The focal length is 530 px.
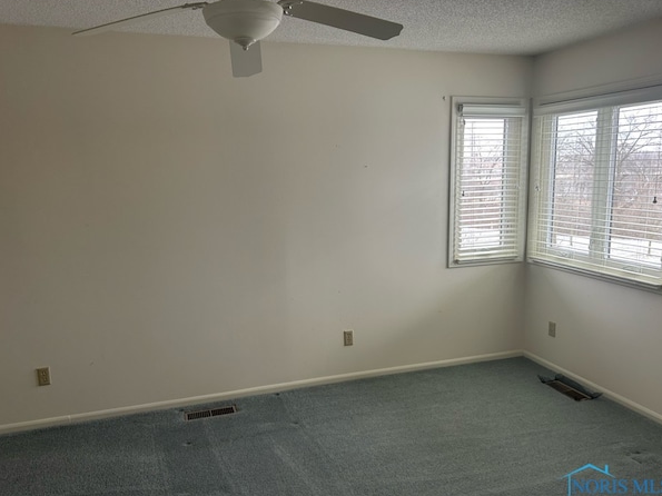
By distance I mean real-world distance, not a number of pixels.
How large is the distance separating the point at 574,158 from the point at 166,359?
9.97ft

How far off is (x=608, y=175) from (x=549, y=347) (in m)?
1.37

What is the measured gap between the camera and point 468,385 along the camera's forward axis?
3696 millimetres

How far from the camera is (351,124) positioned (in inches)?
140

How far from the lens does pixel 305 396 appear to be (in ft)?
11.6

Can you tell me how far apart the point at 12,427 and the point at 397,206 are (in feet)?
9.12

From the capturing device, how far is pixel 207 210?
3.31 metres

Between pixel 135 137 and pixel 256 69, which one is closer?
pixel 256 69

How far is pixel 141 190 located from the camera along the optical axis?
3166 mm

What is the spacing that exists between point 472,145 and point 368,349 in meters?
1.68

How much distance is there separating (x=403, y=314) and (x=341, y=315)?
0.49 m

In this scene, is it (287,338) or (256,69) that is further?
(287,338)

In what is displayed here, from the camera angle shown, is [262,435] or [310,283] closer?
[262,435]

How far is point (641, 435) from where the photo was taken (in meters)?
2.97

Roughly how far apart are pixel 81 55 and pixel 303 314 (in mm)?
2068

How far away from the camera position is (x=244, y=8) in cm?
158

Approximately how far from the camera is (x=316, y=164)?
3506 millimetres

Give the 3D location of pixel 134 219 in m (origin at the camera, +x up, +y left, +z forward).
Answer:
(0.17, 1.18, 3.17)

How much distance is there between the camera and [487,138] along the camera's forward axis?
3.91m

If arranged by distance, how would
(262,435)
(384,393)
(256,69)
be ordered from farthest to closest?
(384,393) → (262,435) → (256,69)

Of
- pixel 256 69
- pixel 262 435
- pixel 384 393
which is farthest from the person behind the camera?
pixel 384 393

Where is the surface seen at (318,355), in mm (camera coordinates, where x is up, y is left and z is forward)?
(-755, 86, 3711)

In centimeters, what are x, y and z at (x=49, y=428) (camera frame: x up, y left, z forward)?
(-107, 167, 313)
